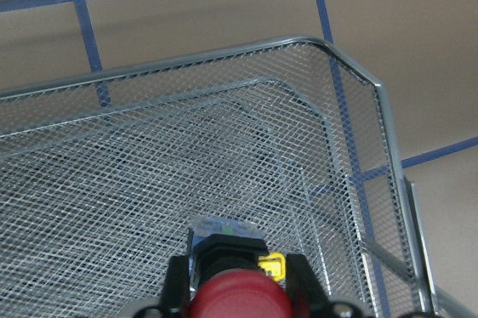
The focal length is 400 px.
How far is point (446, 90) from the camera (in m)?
0.459
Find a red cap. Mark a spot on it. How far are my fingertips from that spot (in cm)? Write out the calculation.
Where the fingertips would meet: pixel (236, 278), depth ≈ 16.0 cm
Red cap: pixel (241, 305), depth ≈ 12.7 cm
Ahead = object depth − fingertip depth = 12.7 − 16.0 = -3.3 cm
Right of the fingertips ≈ -0.1 cm
Down from the fingertips ≈ -0.3 cm
Straight-line distance = √(ahead² + right² + down²) = √((-3.3)² + (-0.1)² + (-0.3)²) = 3.3 cm
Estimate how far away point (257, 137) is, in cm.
38.9
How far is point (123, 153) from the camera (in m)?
0.351
